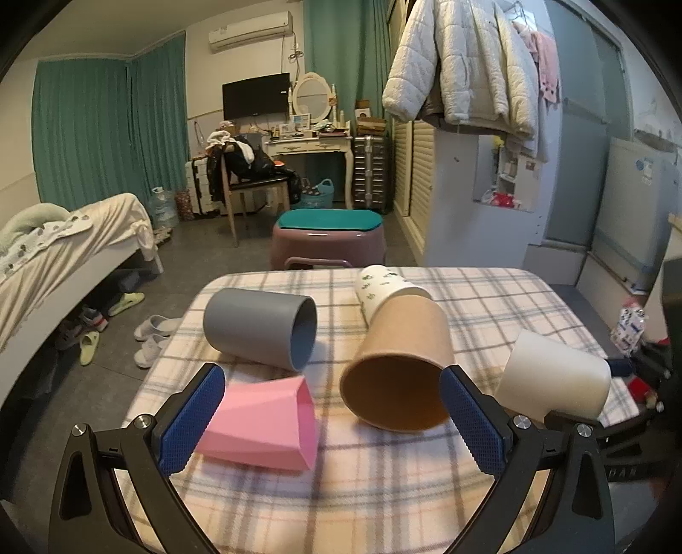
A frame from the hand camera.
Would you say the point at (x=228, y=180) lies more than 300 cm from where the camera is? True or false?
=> False
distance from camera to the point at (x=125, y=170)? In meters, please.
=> 2.277 m
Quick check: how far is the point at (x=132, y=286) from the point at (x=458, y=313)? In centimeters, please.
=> 178.9 cm
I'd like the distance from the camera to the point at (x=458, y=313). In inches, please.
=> 11.9 in
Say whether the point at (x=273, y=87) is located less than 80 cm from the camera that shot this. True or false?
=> False
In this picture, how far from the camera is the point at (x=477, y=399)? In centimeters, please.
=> 7.6 cm
